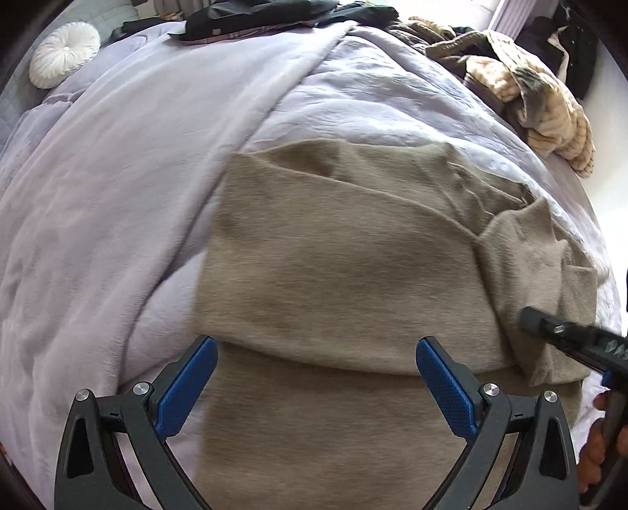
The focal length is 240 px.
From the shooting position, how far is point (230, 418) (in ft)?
0.425

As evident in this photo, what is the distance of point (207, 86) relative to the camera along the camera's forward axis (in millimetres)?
238

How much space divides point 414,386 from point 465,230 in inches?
5.36

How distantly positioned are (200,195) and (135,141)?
0.140m

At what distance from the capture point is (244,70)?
0.259 m

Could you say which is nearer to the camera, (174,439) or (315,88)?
(174,439)

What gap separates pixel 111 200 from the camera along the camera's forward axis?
0.558 feet

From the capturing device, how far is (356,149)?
204 millimetres

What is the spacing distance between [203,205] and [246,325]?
0.108 metres

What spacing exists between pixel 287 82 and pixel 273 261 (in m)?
0.263

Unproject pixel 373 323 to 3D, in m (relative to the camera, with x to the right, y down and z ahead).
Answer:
(0.039, 0.037, 0.157)

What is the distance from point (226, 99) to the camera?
232mm

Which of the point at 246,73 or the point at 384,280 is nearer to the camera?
the point at 384,280

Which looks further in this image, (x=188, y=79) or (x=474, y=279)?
(x=188, y=79)

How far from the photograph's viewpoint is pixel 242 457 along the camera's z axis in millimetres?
121

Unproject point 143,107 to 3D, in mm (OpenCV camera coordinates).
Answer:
(-236, -218, 213)

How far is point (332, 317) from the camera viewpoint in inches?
6.10
